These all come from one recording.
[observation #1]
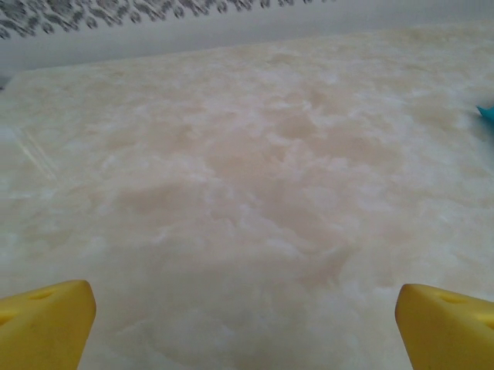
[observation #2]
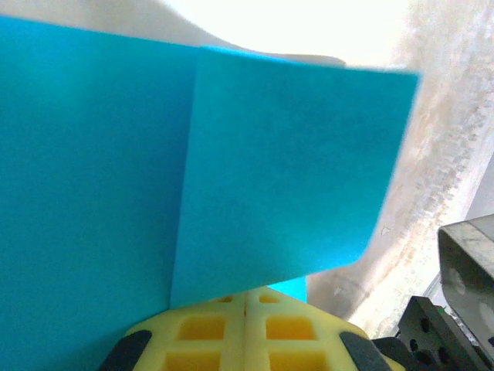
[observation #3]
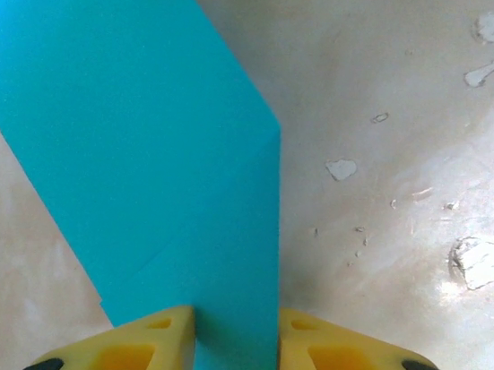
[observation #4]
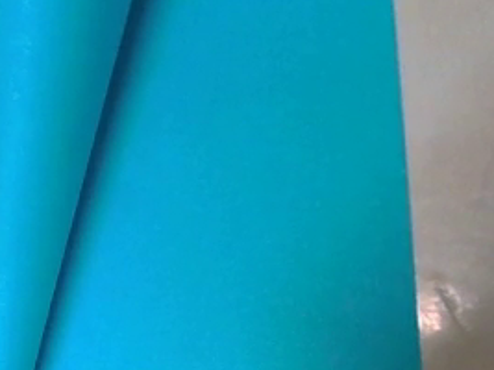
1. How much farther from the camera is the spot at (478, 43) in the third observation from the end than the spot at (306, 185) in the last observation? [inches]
4.5 in
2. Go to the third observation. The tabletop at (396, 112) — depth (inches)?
3.7 in
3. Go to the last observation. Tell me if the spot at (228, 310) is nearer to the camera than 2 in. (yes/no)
no
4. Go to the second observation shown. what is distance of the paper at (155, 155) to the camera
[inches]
2.3 in
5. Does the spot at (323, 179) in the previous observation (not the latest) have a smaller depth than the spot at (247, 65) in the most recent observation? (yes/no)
no
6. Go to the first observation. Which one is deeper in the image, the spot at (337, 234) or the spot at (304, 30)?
the spot at (304, 30)
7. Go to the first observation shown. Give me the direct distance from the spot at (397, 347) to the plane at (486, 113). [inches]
9.4 in
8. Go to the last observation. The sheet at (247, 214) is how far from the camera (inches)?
3.1 in
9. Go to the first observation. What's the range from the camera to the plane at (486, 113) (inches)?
10.9 in
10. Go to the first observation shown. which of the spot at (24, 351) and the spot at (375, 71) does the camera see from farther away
the spot at (375, 71)
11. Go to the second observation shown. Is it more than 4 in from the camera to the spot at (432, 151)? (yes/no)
yes
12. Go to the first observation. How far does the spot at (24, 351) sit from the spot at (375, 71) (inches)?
15.4 in
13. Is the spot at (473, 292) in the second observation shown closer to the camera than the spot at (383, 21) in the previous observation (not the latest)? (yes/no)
no
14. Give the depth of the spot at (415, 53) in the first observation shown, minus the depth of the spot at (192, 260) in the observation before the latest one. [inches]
11.0 in
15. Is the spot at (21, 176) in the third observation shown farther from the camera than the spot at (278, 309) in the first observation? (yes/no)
no
